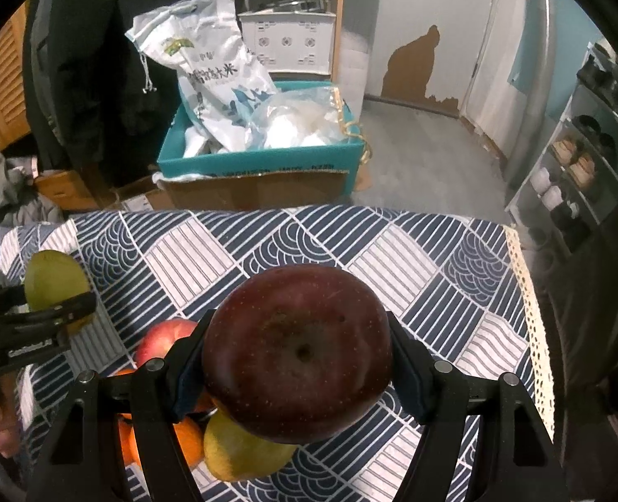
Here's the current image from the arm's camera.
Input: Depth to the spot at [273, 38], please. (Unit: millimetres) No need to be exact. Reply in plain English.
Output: It's about 444 mm away.
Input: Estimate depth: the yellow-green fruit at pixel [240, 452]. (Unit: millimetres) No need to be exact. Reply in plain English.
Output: The camera is 124 mm from the yellow-green fruit at pixel [240, 452].
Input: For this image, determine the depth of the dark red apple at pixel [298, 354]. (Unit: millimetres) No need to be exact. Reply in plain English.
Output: Estimated at 75 mm.
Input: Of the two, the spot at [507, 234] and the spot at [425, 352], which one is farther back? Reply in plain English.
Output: The spot at [507, 234], by depth.
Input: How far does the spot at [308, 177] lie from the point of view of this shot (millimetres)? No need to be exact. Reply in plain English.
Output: Around 436 mm.
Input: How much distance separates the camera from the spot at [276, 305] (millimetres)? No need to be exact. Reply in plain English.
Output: Roughly 81 mm.
